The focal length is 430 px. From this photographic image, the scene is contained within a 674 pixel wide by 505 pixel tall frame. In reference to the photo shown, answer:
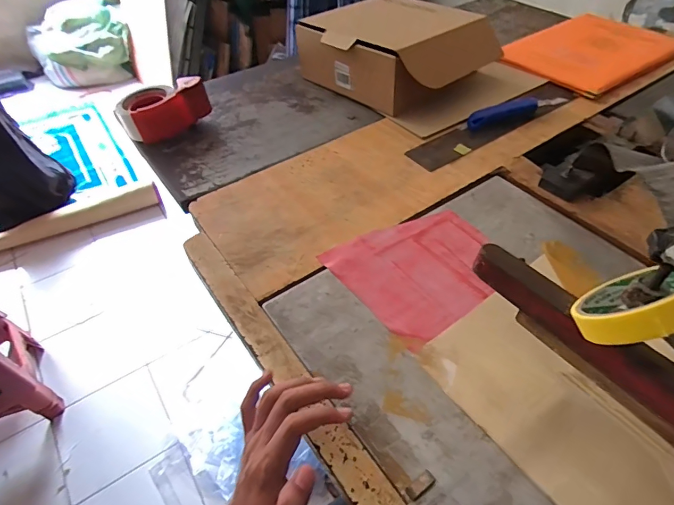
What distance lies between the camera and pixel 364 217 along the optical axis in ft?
1.93

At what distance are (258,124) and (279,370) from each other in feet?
1.65

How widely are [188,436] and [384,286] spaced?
105.1 cm

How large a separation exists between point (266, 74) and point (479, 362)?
780 mm

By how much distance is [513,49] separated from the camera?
85.3 centimetres

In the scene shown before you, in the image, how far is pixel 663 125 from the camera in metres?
0.63

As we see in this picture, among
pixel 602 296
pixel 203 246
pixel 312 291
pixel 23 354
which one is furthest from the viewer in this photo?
pixel 23 354

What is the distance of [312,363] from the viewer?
0.43 m

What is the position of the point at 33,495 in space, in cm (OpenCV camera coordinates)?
(-84.7, 67.7, 117.3)

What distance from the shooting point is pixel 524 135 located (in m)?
0.71

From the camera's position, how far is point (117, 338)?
1.68 meters

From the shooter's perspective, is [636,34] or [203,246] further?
[636,34]

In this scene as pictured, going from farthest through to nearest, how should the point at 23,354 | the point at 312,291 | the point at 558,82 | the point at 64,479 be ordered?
the point at 23,354
the point at 64,479
the point at 558,82
the point at 312,291

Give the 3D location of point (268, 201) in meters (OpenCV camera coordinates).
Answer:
(-0.100, -0.074, 0.620)

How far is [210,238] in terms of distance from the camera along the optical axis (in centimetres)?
56.4

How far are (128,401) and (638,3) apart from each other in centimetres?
213.7

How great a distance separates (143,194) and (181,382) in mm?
1035

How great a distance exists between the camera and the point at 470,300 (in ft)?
1.58

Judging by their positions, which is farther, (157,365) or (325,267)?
(157,365)

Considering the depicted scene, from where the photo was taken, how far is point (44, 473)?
3.928ft

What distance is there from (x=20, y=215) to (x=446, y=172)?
7.758 ft

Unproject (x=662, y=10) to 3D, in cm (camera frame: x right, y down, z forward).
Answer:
(105.1, -78.3, 139.0)

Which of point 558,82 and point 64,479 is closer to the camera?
point 558,82
